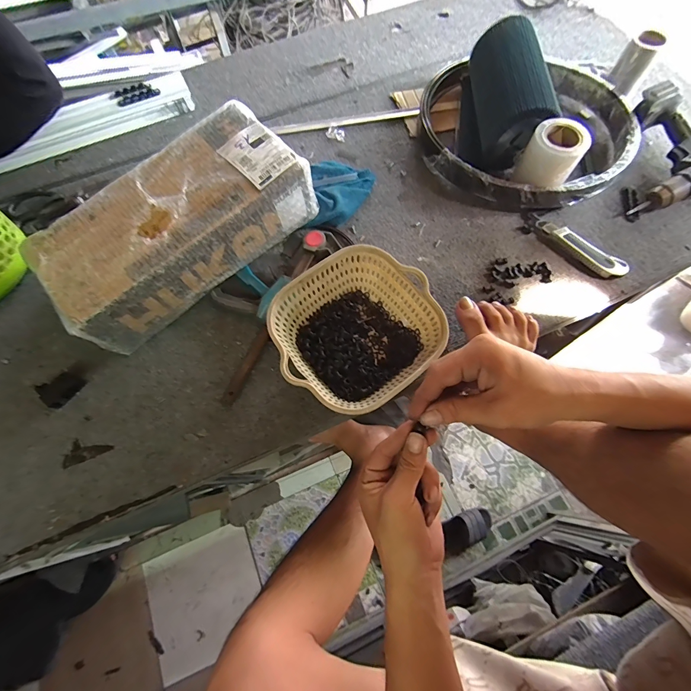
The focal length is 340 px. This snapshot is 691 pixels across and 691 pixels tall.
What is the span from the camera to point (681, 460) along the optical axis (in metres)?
0.26

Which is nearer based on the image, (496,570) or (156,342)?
(156,342)

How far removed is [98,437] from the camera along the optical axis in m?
0.48

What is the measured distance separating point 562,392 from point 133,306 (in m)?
0.50

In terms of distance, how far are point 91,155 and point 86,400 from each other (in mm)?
528

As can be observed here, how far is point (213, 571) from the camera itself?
4.620 ft

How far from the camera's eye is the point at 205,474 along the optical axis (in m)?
0.46

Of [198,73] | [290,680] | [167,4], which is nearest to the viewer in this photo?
[290,680]

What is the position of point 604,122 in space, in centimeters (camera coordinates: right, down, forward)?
(51.3, -44.1, 67.4)

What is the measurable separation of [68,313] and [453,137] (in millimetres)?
726

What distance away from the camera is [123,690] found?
128.9 centimetres

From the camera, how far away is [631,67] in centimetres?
64.7

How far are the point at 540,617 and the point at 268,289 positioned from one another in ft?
3.79

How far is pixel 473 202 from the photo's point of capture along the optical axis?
0.61 metres

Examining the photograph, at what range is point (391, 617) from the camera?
301 millimetres

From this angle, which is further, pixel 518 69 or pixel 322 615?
pixel 518 69

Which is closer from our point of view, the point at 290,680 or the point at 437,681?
the point at 437,681

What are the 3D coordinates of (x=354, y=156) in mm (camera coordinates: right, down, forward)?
(18, -373, 670)

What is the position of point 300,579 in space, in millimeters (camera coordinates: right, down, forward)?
(-60, 307, 446)

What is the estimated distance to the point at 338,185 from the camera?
1.955ft

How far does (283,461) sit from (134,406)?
906mm

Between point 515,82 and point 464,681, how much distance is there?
85.8cm

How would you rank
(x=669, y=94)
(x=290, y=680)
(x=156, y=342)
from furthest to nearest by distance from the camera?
(x=669, y=94)
(x=156, y=342)
(x=290, y=680)
